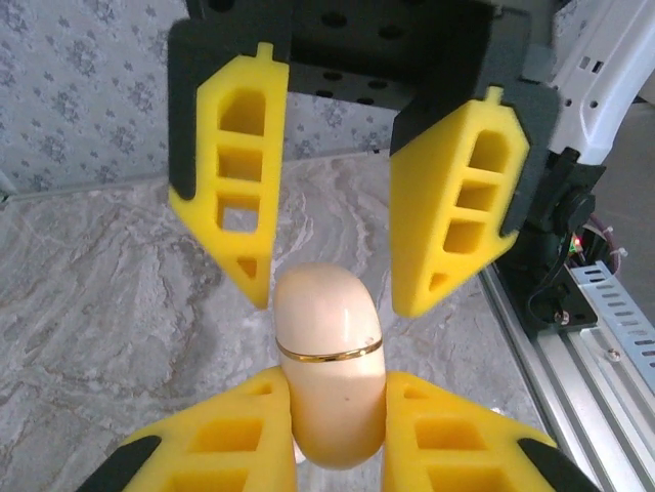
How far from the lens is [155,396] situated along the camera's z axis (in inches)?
14.64

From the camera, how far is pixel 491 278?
426mm

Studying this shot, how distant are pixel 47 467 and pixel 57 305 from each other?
18.2cm

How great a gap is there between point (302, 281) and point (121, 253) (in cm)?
49.0

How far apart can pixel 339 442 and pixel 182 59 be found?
0.084 meters

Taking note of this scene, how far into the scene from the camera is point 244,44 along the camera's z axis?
0.082 meters

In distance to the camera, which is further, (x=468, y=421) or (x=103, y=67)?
(x=103, y=67)

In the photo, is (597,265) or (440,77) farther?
(597,265)

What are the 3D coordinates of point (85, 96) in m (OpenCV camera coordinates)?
(-0.356, -0.221, 0.590)

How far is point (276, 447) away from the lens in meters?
0.061

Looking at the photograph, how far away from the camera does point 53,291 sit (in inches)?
18.48

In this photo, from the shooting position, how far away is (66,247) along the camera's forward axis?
519 millimetres

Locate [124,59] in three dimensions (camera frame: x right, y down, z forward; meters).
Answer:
(-0.282, -0.260, 0.557)

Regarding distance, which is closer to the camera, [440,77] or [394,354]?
[440,77]

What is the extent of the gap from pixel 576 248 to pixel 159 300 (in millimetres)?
472

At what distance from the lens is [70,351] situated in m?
0.412

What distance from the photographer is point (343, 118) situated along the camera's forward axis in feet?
2.125

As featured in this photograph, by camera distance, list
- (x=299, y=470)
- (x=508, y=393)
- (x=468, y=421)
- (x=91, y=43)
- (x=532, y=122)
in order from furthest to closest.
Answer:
(x=91, y=43)
(x=508, y=393)
(x=299, y=470)
(x=532, y=122)
(x=468, y=421)

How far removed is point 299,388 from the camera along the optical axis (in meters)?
0.079

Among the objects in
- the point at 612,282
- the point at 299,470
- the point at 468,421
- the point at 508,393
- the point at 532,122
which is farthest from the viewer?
the point at 612,282

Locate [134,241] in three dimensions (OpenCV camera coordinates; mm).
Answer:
(-247, -6, 518)

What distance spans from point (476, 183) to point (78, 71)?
0.649m

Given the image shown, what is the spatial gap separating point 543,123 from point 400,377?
70 millimetres
